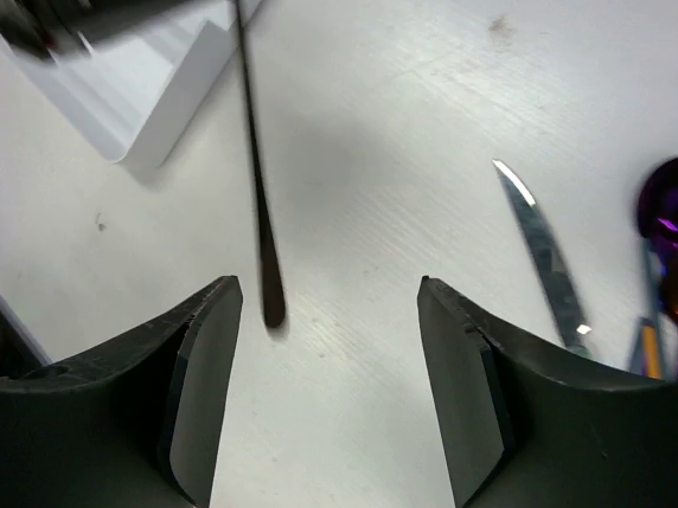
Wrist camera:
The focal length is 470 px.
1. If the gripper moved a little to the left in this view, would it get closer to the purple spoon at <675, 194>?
No.
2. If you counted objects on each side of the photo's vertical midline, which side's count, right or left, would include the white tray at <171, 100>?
Left.
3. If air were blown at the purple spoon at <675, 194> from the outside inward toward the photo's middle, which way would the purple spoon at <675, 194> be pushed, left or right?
Left.
